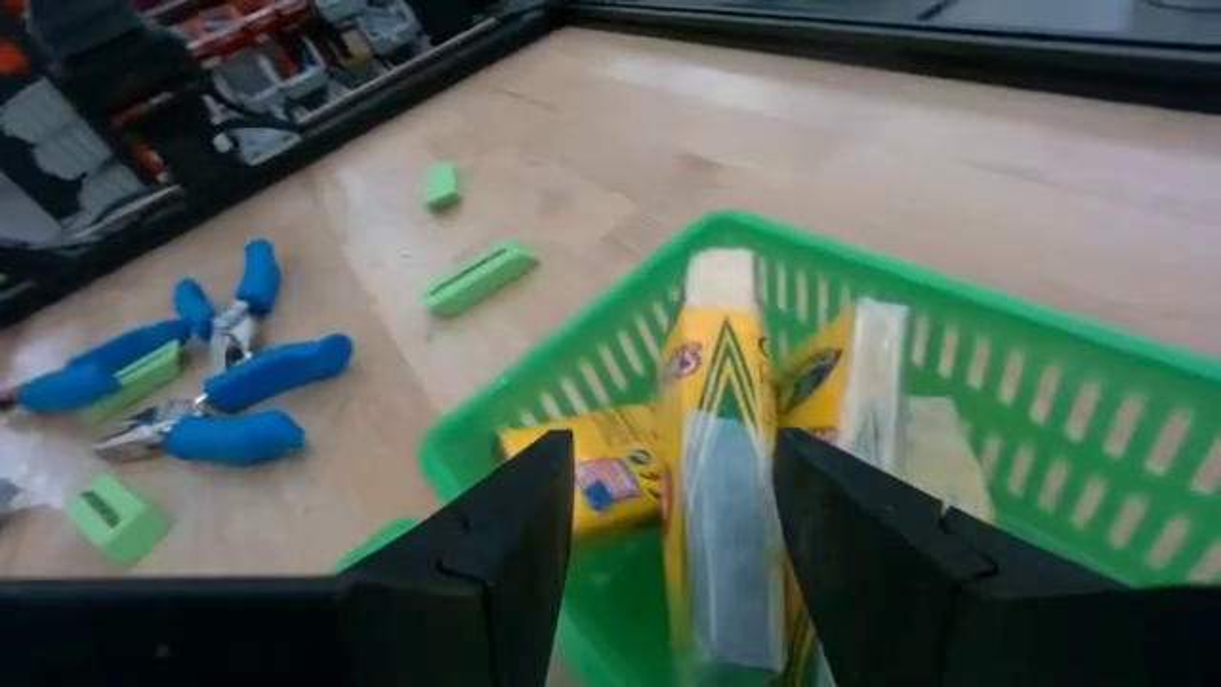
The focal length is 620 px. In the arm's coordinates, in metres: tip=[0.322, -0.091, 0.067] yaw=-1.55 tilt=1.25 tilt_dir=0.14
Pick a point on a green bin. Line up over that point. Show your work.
Green bin: at (1134, 489)
Spot straight below the gripper: (685, 481)
Gap right in the image ≈ 0.083 m
Gap up in the image ≈ 0.005 m
Image right, in the arm's axes = (cos(yaw), sin(yaw)) = (cos(-1.55), sin(-1.55)) = (0.021, -1.000)
Image up, in the arm's axes = (-sin(yaw), cos(yaw)) = (1.000, 0.021)
Move = gap right * image right + gap up * image up = 0.083 * (0.021, -1.000) + 0.005 * (1.000, 0.021) = (0.007, -0.083) m
Goal = tip + move = (0.322, -0.091) + (0.007, -0.083) = (0.329, -0.174) m
Length of the move = sqrt(0.007^2 + (-0.083)^2) = 0.083 m
Lined up before the move (within 0.02 m)? 0.083 >= 0.02, so no
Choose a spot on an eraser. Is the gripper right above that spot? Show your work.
Eraser: at (117, 518)
Spot straight below the gripper: (685, 481)
Gap right in the image ≈ -0.245 m
Gap up in the image ≈ 0.076 m (as if seen from straight overhead; perspective puts the point's pixel below the landing spot)
Image right, in the arm's axes = (cos(yaw), sin(yaw)) = (cos(-1.55), sin(-1.55)) = (0.021, -1.000)
Image up, in the arm's axes = (-sin(yaw), cos(yaw)) = (1.000, 0.021)
Move = gap right * image right + gap up * image up = -0.245 * (0.021, -1.000) + 0.076 * (1.000, 0.021) = (0.071, 0.247) m
Goal = tip + move = (0.322, -0.091) + (0.071, 0.247) = (0.393, 0.156) m
Length of the move = sqrt(0.071^2 + 0.247^2) = 0.257 m
Lined up (within 0.02 m)? 0.257 >= 0.02, so no
